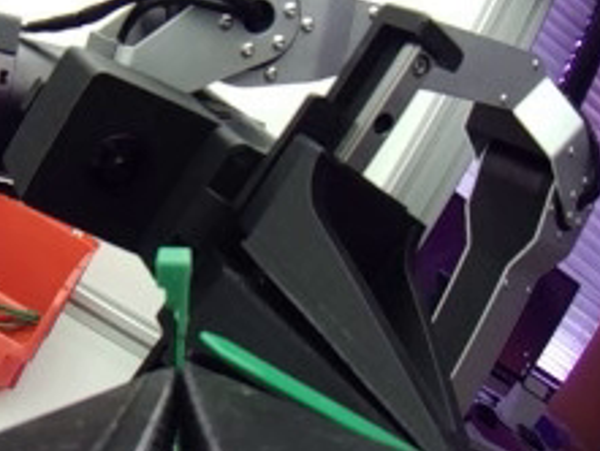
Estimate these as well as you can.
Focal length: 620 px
[request] ok so point (538, 414) and point (12, 77), which one is further away from the camera in this shot
[reply] Point (538, 414).
[request] How big is the depth gap between point (563, 4) and point (31, 370)? In inches, please. Round it.
[reply] 77 inches.
[request] Please compare point (1, 1) and point (598, 47) and say which is nearer to the camera.
[reply] Point (1, 1).
[request] How far does point (177, 199) lie from the point of view of this shot? In inches, please. Round it.
[reply] 7 inches.
